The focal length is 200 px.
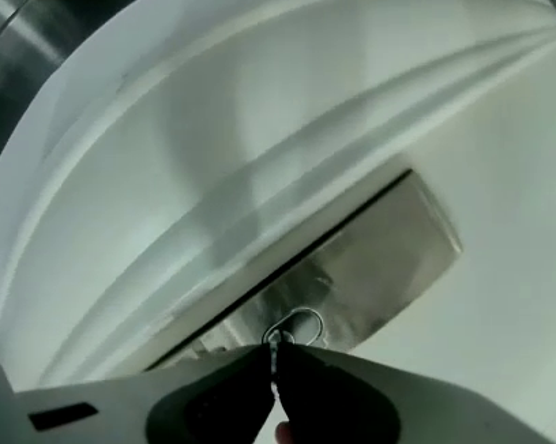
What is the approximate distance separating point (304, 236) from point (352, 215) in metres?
0.030

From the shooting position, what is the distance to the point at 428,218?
0.112 metres

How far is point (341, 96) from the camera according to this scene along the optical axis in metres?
0.095

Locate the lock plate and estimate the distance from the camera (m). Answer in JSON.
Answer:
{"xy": [382, 259], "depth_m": 0.110}

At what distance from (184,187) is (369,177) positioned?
0.102 meters

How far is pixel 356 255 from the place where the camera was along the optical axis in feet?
0.365

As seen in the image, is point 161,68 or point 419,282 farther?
point 419,282

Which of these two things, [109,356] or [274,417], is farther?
[274,417]

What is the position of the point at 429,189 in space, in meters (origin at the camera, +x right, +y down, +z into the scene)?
(0.100, -0.023, 0.118)

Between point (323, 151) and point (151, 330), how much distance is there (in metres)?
0.142

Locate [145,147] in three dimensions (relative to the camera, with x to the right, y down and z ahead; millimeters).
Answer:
(-65, -38, 90)

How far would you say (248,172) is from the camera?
0.096 m

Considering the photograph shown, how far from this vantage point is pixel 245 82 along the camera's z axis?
0.300ft

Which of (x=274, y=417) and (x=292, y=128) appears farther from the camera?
(x=274, y=417)

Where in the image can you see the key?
[274,343]

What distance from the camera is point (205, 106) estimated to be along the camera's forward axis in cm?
9.1

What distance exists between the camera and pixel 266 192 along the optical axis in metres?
0.097

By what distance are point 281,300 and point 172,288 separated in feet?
0.196

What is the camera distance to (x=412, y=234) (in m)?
0.111
